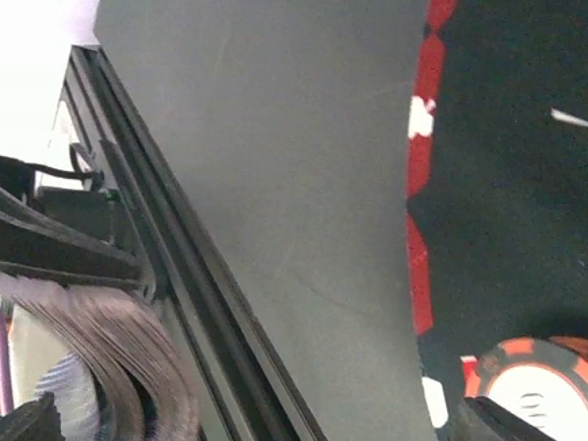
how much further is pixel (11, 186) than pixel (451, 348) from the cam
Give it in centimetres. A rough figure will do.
17 centimetres.

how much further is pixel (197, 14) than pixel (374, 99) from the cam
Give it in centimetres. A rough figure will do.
14 centimetres.

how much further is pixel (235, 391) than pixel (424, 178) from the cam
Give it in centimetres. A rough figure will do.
8 centimetres.

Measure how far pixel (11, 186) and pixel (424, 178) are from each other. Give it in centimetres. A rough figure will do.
28 centimetres.

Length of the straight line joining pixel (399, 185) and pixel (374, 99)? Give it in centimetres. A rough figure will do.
4 centimetres.

